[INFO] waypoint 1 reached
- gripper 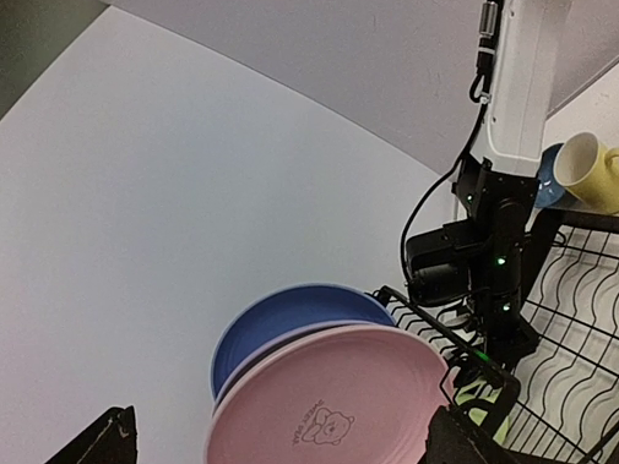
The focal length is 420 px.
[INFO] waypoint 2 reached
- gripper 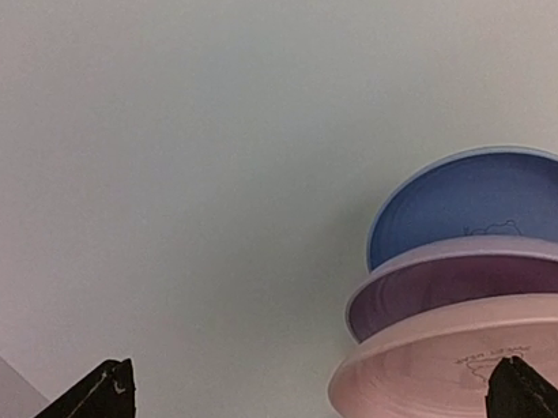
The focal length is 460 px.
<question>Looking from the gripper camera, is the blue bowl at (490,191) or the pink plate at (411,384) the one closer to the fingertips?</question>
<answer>The pink plate.</answer>
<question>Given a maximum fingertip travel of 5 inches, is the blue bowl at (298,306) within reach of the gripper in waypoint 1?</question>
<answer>No.</answer>
